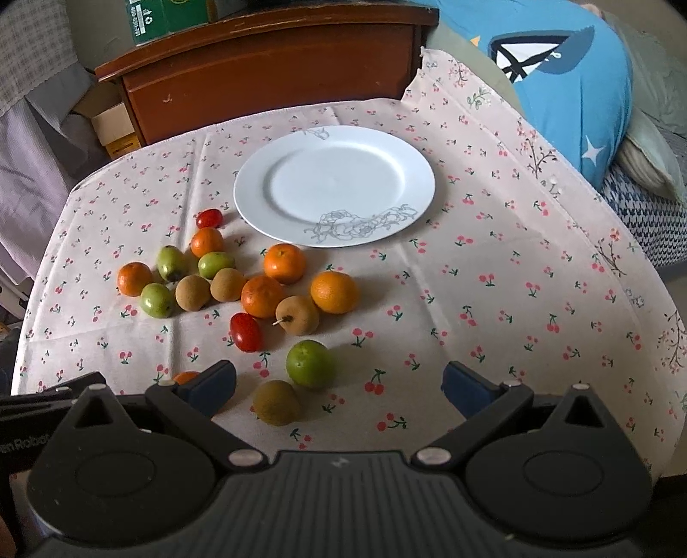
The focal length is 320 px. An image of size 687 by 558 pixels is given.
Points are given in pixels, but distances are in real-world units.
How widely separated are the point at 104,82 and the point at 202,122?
0.179 m

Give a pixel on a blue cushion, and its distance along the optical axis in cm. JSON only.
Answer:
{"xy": [571, 82], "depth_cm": 17.2}

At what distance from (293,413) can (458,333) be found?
0.127m

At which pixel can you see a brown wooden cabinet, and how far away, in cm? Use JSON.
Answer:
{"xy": [275, 72], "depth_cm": 37.3}

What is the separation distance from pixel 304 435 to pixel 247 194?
230 mm

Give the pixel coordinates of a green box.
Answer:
(168,20)

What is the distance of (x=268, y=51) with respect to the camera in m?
0.341

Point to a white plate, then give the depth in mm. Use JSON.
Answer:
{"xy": [419, 189], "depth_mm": 297}

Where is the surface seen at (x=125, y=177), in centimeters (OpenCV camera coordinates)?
(-31.2, -16.3, 36.7)

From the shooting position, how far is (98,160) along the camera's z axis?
1.608 ft

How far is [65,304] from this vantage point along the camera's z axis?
0.245 metres

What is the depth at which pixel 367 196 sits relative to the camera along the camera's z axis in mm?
304

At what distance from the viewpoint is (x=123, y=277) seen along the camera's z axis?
0.756 feet

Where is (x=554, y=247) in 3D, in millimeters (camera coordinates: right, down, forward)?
(207, -40, 256)

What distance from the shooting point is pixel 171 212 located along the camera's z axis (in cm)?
31.1

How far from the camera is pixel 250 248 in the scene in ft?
0.903

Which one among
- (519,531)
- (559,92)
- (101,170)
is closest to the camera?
(519,531)

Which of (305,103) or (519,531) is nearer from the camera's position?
(519,531)

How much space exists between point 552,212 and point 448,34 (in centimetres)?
28.2

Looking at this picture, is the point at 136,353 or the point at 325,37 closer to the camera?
the point at 136,353

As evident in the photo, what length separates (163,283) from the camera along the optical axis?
0.844ft
